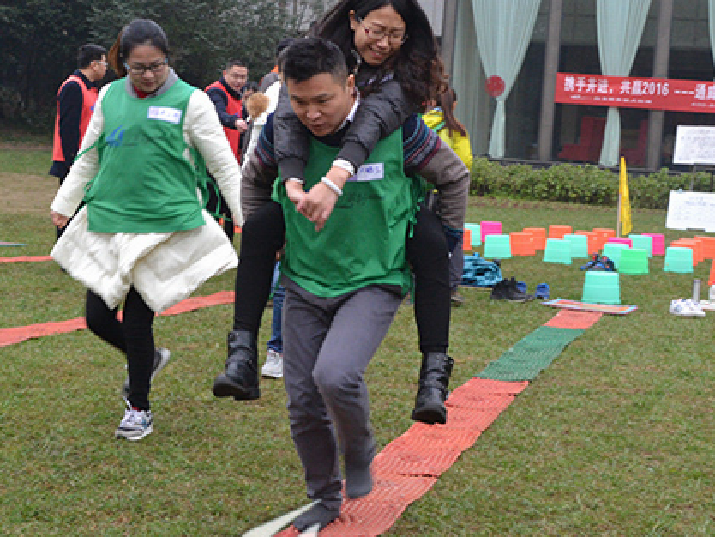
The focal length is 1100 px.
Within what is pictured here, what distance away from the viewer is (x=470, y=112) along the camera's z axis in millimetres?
24308

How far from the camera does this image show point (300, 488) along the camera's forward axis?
167 inches

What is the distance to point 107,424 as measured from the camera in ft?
16.5

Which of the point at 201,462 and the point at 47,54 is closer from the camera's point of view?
the point at 201,462

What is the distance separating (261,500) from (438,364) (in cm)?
95

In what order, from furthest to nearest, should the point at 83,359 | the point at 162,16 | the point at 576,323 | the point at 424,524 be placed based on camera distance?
the point at 162,16
the point at 576,323
the point at 83,359
the point at 424,524

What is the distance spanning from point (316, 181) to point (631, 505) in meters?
1.78

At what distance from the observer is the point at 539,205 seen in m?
20.3

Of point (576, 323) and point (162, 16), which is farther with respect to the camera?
point (162, 16)

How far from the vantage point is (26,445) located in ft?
15.1

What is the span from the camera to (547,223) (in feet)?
55.2

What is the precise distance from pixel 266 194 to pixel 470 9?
845 inches

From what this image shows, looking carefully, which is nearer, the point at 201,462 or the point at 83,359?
the point at 201,462

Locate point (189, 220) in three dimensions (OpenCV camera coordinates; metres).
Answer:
(-0.72, -0.21, 4.70)

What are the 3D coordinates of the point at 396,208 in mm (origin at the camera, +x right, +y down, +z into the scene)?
(128, -195, 3557)

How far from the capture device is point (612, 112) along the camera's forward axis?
2324 cm

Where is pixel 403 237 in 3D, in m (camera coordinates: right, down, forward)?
(0.15, -0.10, 3.63)

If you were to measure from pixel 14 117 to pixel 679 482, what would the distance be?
2995cm

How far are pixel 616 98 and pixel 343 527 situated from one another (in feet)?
67.2

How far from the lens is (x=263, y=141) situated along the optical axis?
3.61 metres

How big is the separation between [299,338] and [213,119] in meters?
1.49

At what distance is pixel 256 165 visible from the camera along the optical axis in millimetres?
3625

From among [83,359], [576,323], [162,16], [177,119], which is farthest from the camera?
[162,16]
